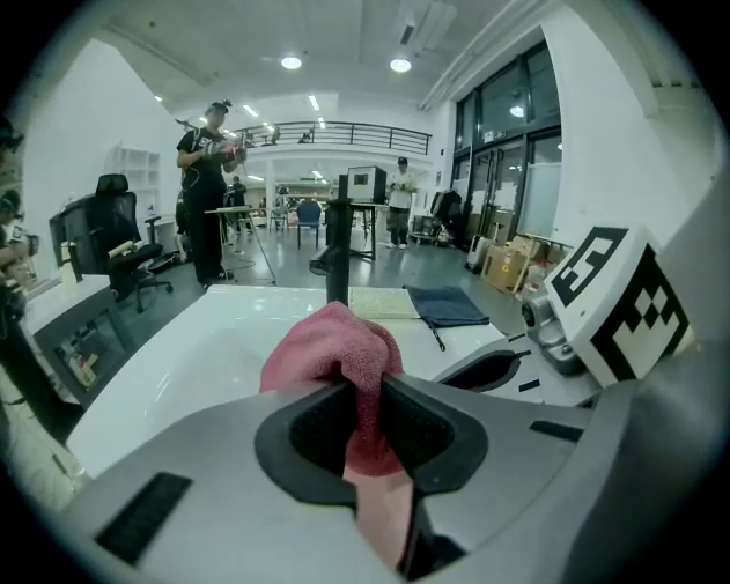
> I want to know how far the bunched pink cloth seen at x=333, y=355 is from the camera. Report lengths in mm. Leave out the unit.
97
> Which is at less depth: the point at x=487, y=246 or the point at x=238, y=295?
point at x=238, y=295
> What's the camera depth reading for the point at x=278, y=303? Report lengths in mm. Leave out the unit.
321
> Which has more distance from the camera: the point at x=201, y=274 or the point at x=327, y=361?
point at x=201, y=274
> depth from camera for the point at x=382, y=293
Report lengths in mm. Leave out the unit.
357
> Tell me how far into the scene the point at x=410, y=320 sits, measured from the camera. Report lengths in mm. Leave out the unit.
309
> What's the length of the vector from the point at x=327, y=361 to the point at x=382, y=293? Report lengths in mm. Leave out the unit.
270
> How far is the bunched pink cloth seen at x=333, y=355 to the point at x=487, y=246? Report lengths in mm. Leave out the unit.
2800
